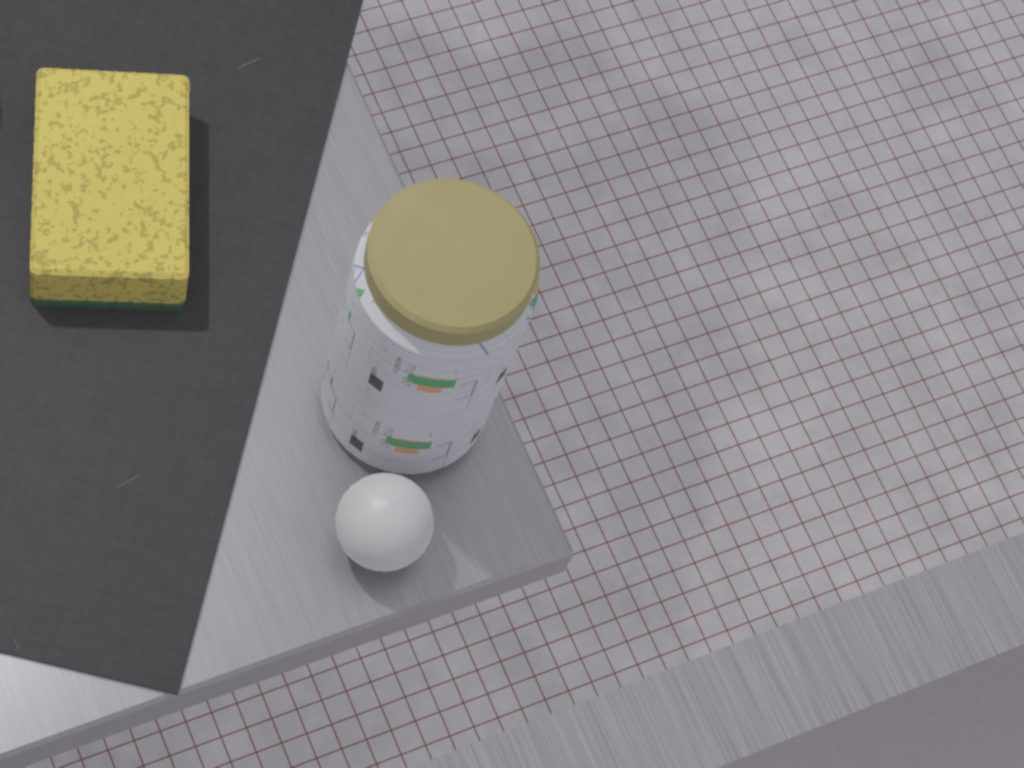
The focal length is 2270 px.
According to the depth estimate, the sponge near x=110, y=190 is 40 in from the camera.
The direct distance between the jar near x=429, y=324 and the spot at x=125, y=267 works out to 7 in.
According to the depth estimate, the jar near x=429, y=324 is 35 in from the camera.
